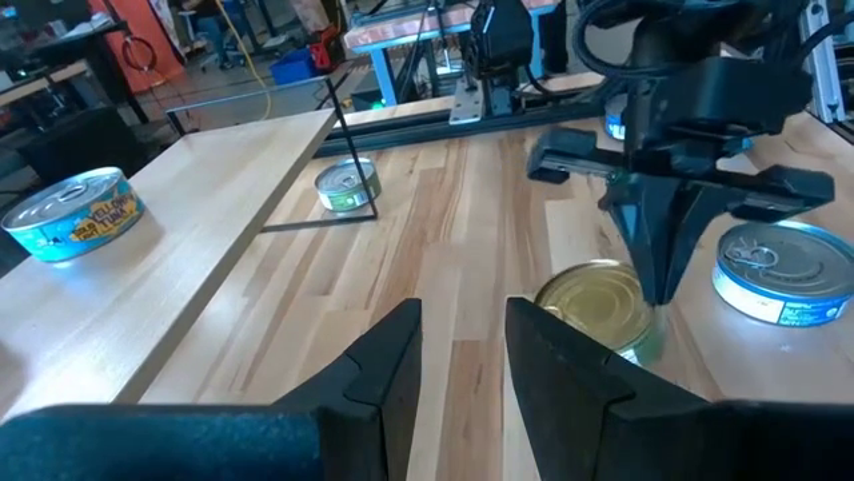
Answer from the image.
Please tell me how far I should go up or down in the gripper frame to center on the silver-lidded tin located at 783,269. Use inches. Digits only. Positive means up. -2.6
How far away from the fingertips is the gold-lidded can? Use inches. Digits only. 9.0
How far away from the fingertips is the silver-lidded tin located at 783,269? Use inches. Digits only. 12.4
